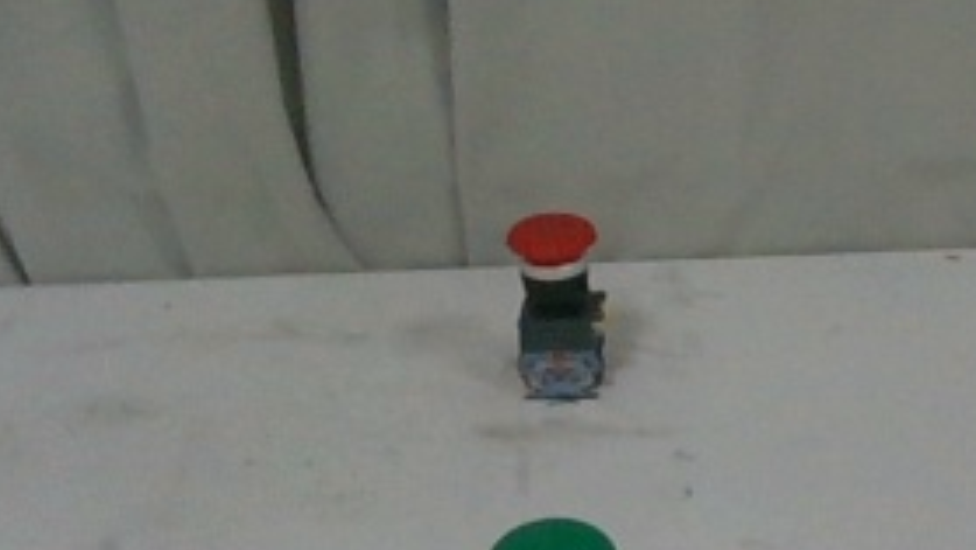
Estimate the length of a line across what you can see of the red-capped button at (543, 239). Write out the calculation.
True size ~ 3.7 cm
Endpoints: (508, 239), (596, 239)
Size in pixels = 596 - 508 = 88 px
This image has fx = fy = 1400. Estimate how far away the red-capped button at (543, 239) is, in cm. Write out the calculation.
Distance from the camera = focal length * true size / size in pixels = 1400 * 3.7 / 88 = 58.9 cm
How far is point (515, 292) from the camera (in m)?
0.69
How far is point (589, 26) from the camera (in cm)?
62.8
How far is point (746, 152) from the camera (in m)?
0.67
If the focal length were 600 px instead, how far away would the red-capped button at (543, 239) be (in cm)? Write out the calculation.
Distance from the camera = focal length * true size / size in pixels = 600 * 3.7 / 88 = 25.2 cm
